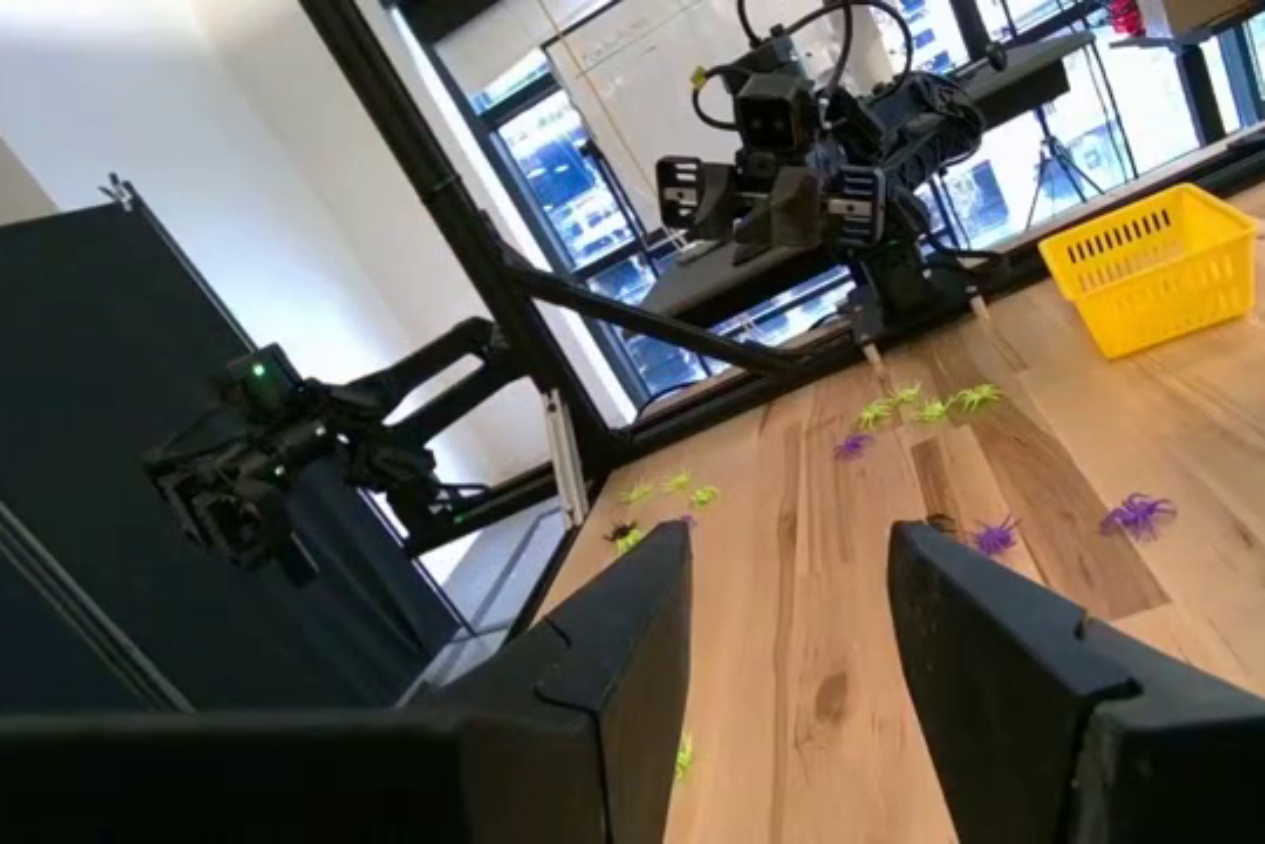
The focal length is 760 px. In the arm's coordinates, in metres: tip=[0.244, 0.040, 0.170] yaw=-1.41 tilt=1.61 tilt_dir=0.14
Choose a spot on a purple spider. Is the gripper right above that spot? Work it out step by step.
Purple spider: at (1144, 512)
Spot straight below the gripper: below the image
Error right in the image ≈ 0.124 m
Error up in the image ≈ 0.241 m
Image right, in the arm's axes = (cos(yaw), sin(yaw)) = (cos(-1.41), sin(-1.41)) = (0.160, -0.987)
Image up, in the arm's axes = (-sin(yaw), cos(yaw)) = (0.987, 0.160)
Move = error right · image right + error up · image up = 0.124 · (0.160, -0.987) + 0.241 · (0.987, 0.160) = (0.258, -0.084) m
Goal = tip + move = (0.244, 0.040) + (0.258, -0.084) = (0.502, -0.044) m
Length of the move = √(0.258² + (-0.084)²) = 0.271 m
Lined up (within 0.02 m)? 0.271 ≥ 0.02, so no
